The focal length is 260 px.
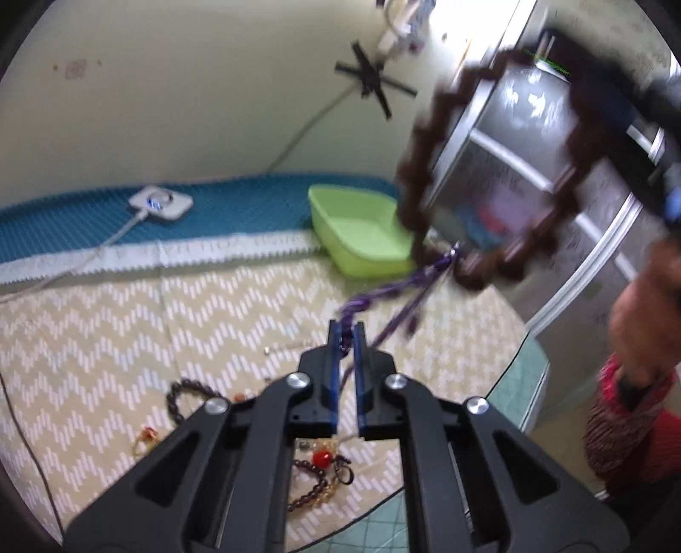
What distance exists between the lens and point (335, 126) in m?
0.43

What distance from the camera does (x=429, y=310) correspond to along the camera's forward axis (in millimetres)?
341

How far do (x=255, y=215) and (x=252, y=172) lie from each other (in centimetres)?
10.9

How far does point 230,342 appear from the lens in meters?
0.21

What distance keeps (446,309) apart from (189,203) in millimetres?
390

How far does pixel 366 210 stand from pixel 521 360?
370 millimetres

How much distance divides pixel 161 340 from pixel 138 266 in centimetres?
9.7

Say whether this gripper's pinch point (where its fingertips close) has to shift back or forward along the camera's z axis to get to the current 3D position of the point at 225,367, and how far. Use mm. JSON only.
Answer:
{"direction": "forward", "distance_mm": 58}

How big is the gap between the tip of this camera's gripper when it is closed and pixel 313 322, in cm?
13.3

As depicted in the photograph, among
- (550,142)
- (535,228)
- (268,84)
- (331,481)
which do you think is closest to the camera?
(535,228)

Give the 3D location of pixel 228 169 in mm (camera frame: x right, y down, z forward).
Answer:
(-189, -171, 375)

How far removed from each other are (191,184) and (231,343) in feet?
0.92

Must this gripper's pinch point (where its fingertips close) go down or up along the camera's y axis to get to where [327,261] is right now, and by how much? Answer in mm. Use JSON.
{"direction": "up", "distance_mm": 49}

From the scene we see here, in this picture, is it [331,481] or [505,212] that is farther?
[505,212]

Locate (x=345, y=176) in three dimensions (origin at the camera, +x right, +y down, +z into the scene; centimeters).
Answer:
(0.4, -21.3, 54.7)

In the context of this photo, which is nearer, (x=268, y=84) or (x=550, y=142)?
(x=268, y=84)

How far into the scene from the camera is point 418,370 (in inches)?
10.29

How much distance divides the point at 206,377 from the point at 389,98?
0.55m

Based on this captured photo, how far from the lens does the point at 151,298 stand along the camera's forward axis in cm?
19.7

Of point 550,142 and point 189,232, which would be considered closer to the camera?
point 189,232

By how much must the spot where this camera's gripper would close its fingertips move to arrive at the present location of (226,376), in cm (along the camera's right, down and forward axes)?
(-9.4, 4.8, 5.3)

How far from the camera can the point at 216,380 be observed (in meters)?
0.18

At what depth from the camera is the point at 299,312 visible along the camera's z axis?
261 millimetres

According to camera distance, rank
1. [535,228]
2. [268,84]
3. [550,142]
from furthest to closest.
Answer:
[550,142] → [268,84] → [535,228]

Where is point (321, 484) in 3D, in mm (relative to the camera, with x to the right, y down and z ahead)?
(-17, 154, 144)

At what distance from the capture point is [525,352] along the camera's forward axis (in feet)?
1.18

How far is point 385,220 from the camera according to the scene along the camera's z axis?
17.58 inches
